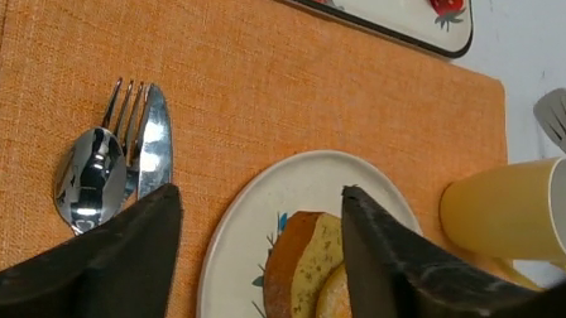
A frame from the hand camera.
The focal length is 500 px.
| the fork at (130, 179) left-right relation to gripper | left |
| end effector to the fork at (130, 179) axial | 7.2 cm |
